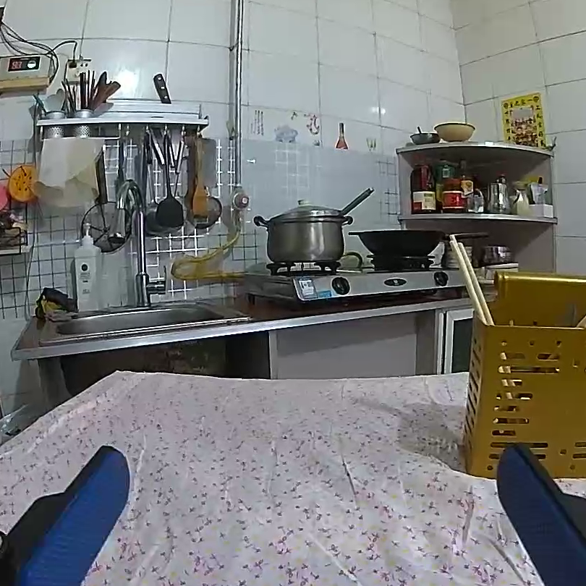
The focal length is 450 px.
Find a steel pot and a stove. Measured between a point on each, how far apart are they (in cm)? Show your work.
Steel pot: at (304, 234), depth ~ 132.6 cm
Stove: at (280, 283), depth ~ 127.1 cm
Difference in the image plane ~ 16.8 cm
Depth difference = 132.6 - 127.1 = 5.5 cm
Total distance = sqrt(difference in the image plane**2 + depth difference**2) = sqrt(16.8**2 + 5.5**2) = 17.7 cm
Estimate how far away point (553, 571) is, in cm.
7.2
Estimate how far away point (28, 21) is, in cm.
106.7
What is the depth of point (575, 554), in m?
0.07
